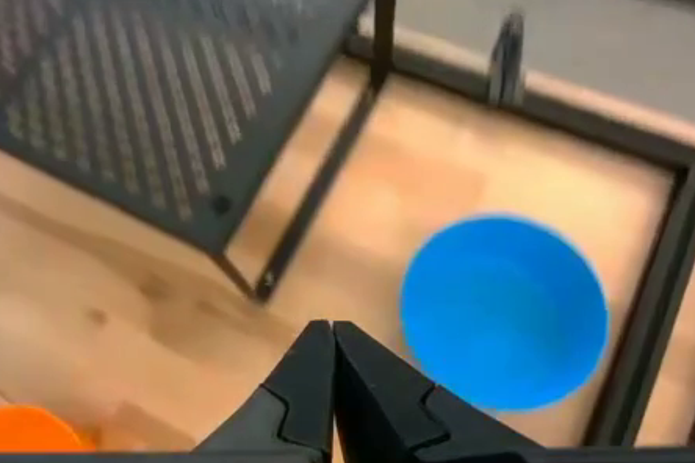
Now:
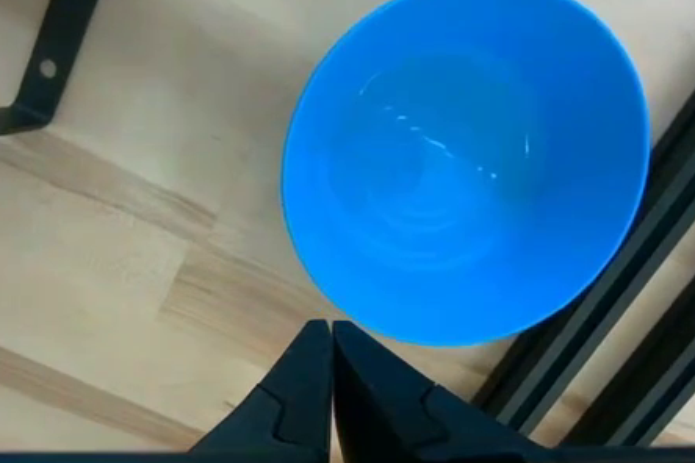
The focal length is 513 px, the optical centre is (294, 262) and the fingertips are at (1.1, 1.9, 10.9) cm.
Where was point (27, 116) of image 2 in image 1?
[257, 300]
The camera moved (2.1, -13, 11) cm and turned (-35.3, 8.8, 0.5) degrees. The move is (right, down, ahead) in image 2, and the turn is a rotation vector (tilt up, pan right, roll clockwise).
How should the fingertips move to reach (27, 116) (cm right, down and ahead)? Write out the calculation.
In image 1: (257, 300)
Lens distortion: small
With the camera's turn undone = (257, 300) rotated by (35.3, -8.8, -0.5) degrees = (159, -51)
Parallax in y = -51 - 116 = -167 px
Pixels from centre = -51 - 262 = -313 px
Depth = (focal length × move down - pixels from centre × move ahead) / parallax = (513 × (-13) - (-313) × 11) / (-167) = (-6669 - (-3443)) / (-167) = -3226 / (-167) = 19.3 cm
Right of the camera = (x - centre x) × depth / focal length = (27 - 294) × 19.3 / 513 = -10.0 cm
Down from the camera = (y - centre y) × depth / focal length = (116 - 262) × 19.3 / 513 = -5.5 cm
Offset = (right, down, depth) - fingertips = (-10.0, -5.5, 19.3) - (1.1, 1.9, 10.9) = (-11.1, -7.4, 8.4) cm
Is that point where the fingertips would close? no
